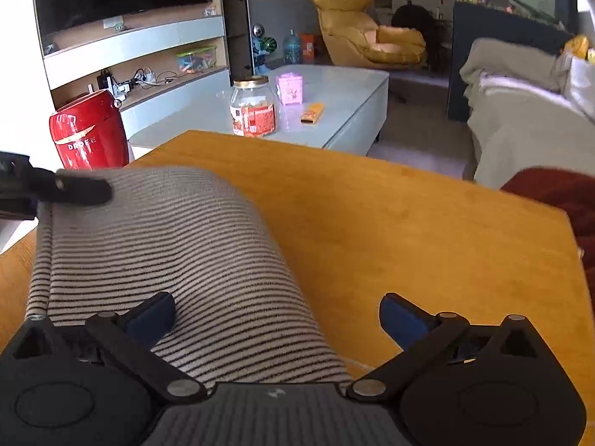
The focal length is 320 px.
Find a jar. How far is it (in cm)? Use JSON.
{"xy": [255, 112], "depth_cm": 72.1}
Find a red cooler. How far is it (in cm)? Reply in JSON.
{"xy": [88, 131], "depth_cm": 82.0}
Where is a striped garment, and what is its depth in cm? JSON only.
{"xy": [177, 230], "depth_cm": 17.2}
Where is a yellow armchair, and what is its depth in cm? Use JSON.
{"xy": [356, 42], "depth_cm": 189.1}
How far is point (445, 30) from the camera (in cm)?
325.3
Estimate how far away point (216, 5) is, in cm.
230.8
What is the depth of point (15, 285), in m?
0.24
